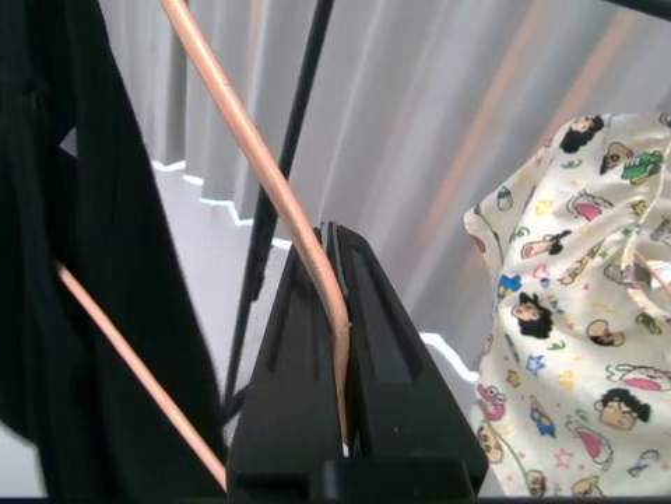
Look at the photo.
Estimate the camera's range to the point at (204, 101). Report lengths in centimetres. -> roughly 153.6 cm
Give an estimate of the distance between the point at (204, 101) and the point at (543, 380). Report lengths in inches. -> roughly 54.3 in
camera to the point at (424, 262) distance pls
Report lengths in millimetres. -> roughly 1357 mm
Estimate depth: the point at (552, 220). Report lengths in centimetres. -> roughly 59.1 cm
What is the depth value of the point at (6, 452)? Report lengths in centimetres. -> roughly 94.8 cm
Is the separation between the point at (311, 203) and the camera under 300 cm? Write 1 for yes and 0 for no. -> 1
